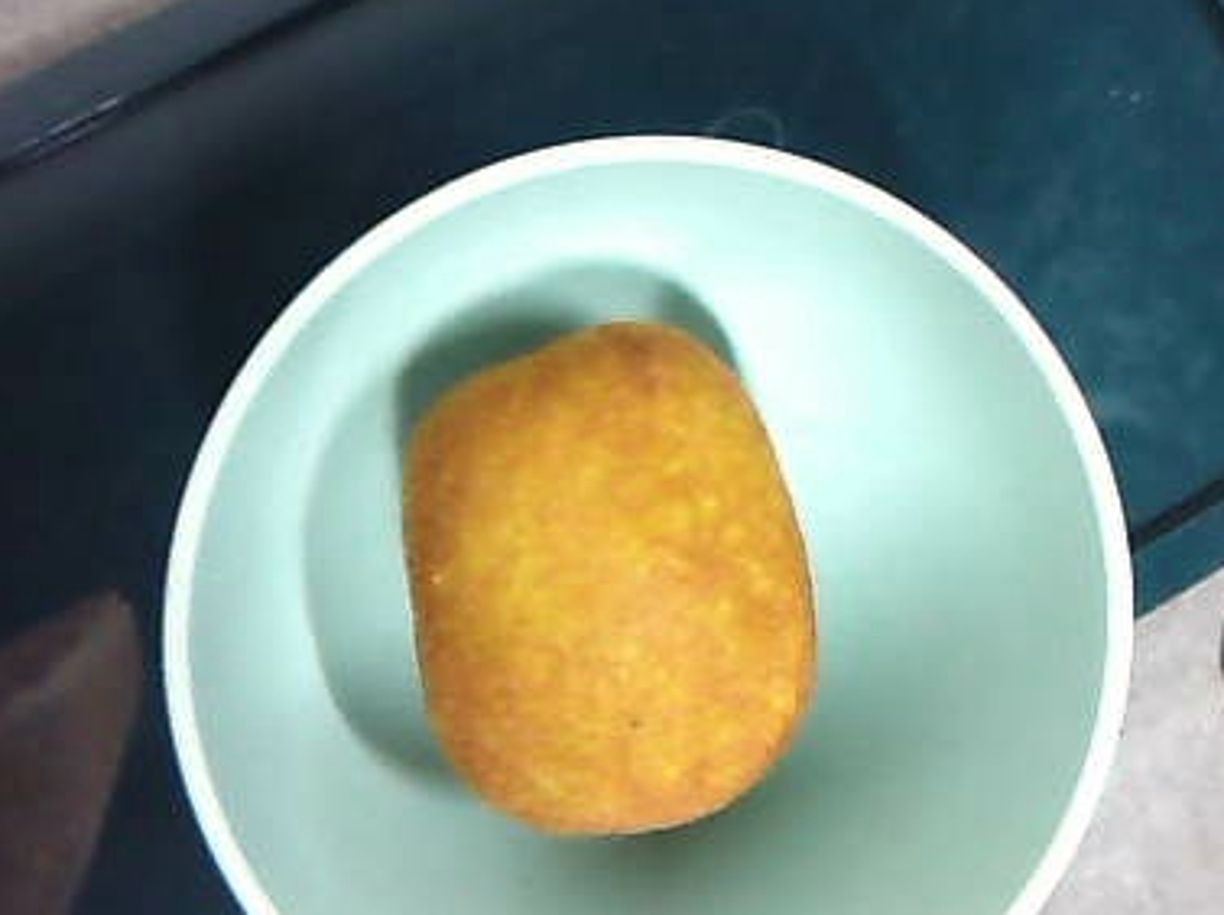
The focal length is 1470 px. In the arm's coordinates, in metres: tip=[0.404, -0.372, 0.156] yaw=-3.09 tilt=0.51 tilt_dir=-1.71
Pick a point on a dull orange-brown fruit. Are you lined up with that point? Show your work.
Dull orange-brown fruit: pixel (605, 582)
Where the gripper would land: (639, 577)
Offset right in the image: about -0.005 m
Offset up in the image: about -0.001 m
Image right, in the arm's axes = (cos(yaw), sin(yaw)) = (cos(-3.09), sin(-3.09)) = (-0.999, -0.052)
Image up, in the arm's axes = (-sin(yaw), cos(yaw)) = (0.052, -0.999)
Move = offset right * image right + offset up * image up = -0.005 * (-0.999, -0.052) + (-0.001) * (0.052, -0.999) = (0.005, 0.001) m
Target = tip + move = (0.404, -0.372) + (0.005, 0.001) = (0.409, -0.371) m
Distance to move = sqrt(0.005^2 + 0.001^2) = 0.005 m
Lined up (within 0.02 m)? 0.005 < 0.02, so yes
